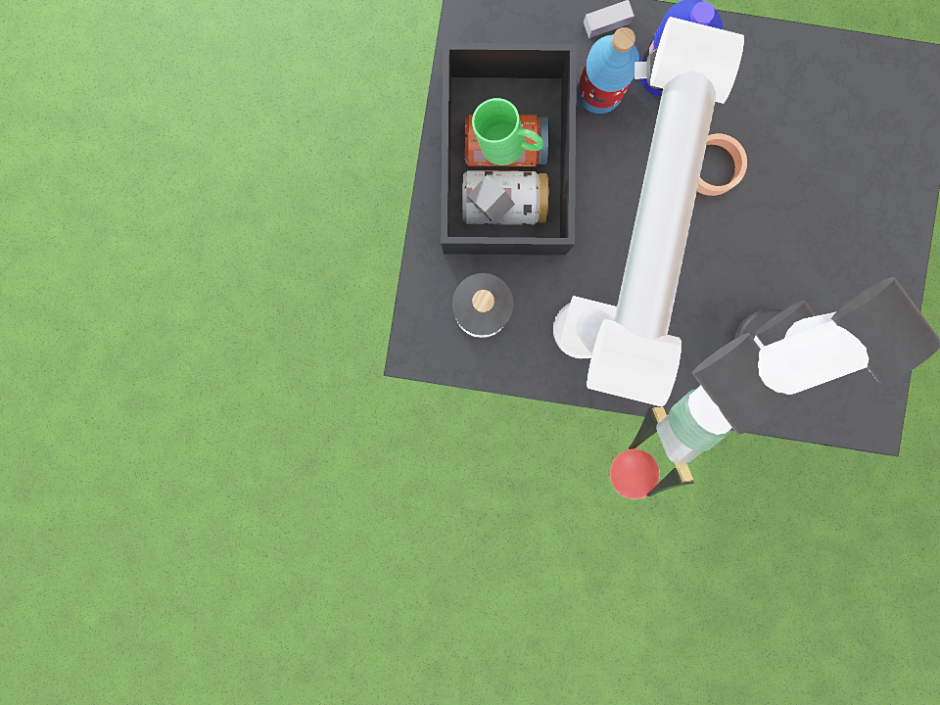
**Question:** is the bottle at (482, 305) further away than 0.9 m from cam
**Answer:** Yes

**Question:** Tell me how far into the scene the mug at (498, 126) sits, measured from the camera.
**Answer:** ~1.8 m

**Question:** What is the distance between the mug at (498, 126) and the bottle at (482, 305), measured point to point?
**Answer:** ~0.4 m

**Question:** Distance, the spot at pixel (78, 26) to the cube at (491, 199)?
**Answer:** ~1.3 m

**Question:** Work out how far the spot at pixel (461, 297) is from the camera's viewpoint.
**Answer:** ~1.6 m

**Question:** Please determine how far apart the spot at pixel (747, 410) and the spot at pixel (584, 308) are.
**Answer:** ~0.3 m

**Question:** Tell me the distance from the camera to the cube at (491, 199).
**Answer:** ~1.7 m

